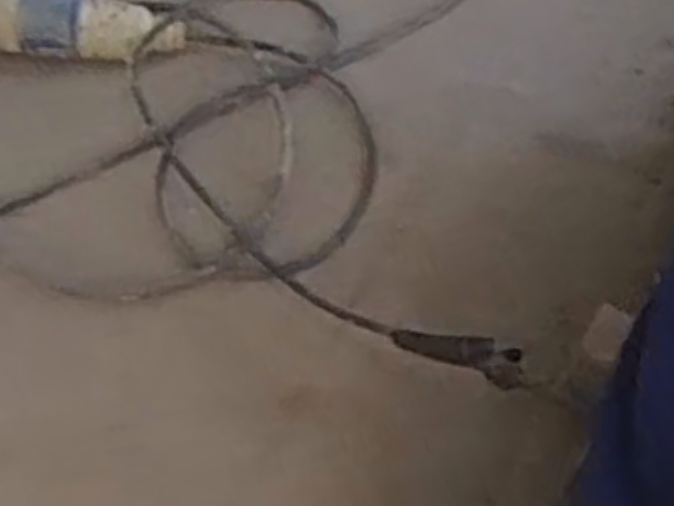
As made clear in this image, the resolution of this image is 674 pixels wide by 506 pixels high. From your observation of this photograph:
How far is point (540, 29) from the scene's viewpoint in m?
0.80

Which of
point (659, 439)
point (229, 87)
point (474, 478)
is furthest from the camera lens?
point (229, 87)

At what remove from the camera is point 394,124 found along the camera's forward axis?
774mm

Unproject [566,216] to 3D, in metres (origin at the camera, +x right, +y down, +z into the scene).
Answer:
(0.162, -0.026, 0.742)

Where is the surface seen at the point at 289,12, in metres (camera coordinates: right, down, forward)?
(-0.037, -0.187, 0.808)

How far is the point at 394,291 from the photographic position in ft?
2.38

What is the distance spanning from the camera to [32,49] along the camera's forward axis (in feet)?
2.54

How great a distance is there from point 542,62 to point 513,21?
41 millimetres

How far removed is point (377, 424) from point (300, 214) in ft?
0.52

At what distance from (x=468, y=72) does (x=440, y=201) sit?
10.9 cm

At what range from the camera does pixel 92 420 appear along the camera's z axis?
27.43 inches

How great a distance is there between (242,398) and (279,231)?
0.12 meters

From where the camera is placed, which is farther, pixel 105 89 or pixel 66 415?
pixel 105 89

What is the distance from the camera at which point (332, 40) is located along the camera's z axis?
2.641 feet

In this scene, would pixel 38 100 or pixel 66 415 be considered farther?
pixel 38 100

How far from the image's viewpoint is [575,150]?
0.77m

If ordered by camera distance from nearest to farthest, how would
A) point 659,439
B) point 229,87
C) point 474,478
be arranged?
point 659,439 < point 474,478 < point 229,87

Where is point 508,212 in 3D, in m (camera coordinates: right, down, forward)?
(0.122, -0.029, 0.746)

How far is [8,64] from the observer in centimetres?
78.1

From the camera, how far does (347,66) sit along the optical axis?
2.613 feet

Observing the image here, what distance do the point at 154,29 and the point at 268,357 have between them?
265 millimetres

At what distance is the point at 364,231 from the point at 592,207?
0.534 feet
